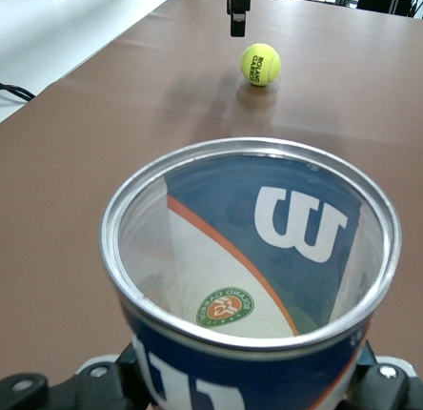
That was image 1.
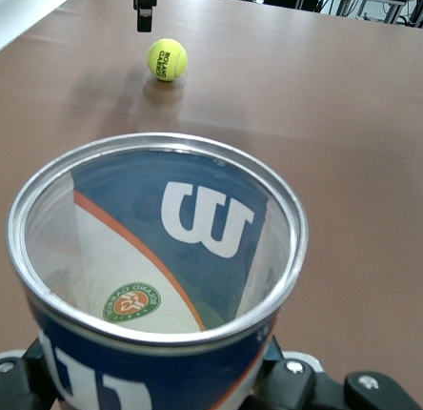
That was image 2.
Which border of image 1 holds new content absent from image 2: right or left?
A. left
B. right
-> A
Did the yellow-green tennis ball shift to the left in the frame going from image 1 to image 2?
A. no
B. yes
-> B
